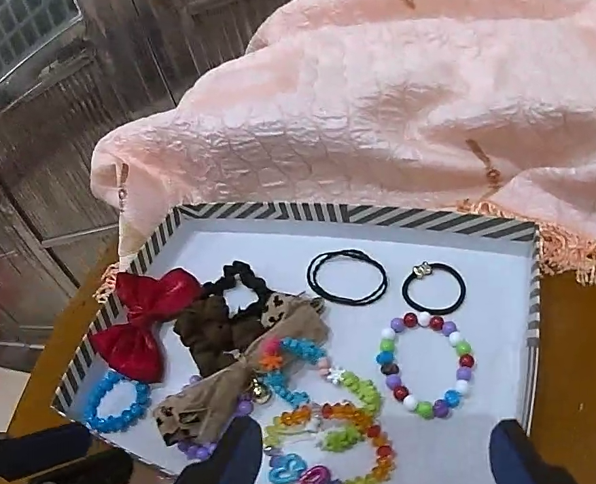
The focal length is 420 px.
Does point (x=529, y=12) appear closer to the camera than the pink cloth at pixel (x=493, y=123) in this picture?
No

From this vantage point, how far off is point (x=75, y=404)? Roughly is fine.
12 inches

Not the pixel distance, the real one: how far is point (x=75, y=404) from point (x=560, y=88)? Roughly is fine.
18 inches

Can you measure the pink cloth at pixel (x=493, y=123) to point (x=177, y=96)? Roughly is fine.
24 inches

